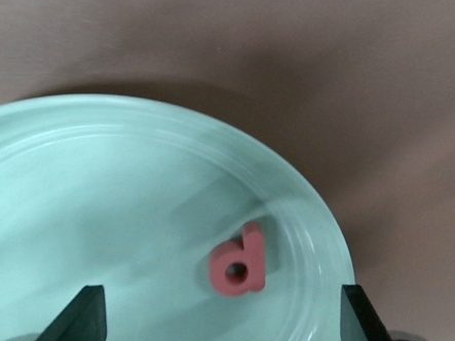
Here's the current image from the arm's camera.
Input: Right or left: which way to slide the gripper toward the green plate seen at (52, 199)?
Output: For the green plate seen at (52, 199), it's left.
